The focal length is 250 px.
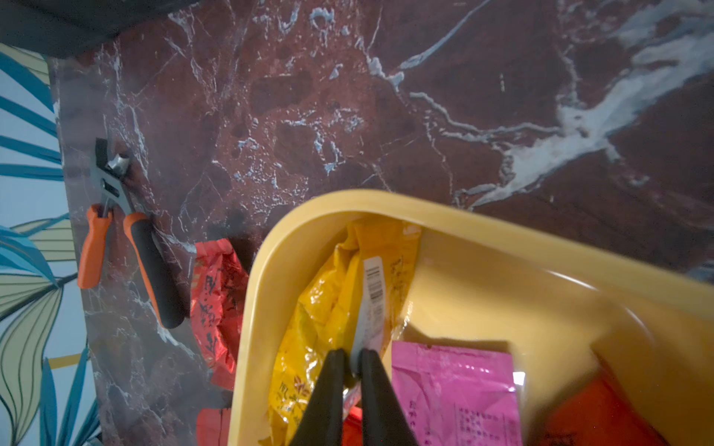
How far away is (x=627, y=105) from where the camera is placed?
0.09 m

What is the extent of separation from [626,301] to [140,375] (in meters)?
0.45

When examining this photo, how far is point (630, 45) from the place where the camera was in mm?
89

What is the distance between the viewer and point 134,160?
25.6cm

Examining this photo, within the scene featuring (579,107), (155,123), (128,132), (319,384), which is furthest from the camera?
(128,132)

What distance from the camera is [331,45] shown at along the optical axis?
0.14m

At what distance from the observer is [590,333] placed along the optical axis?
10.0 centimetres

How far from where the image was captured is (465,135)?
116 millimetres

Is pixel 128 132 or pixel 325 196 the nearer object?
pixel 325 196

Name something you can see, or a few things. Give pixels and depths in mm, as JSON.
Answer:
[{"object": "yellow bag", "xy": [321, 309], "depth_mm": 97}, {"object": "box", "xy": [386, 204], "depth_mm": 68}]

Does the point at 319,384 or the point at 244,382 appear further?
the point at 244,382

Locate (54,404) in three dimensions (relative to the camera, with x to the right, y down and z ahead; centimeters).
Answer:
(-46.9, 27.6, 39.8)

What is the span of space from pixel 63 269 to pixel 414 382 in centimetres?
56.6

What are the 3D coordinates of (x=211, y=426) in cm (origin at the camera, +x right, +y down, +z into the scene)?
(-12.1, 16.8, 21.8)

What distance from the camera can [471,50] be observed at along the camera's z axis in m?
0.11

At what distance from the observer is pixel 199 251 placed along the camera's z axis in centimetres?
19.7

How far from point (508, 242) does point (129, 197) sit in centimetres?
32.2

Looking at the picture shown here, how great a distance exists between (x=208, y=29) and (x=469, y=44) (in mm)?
185
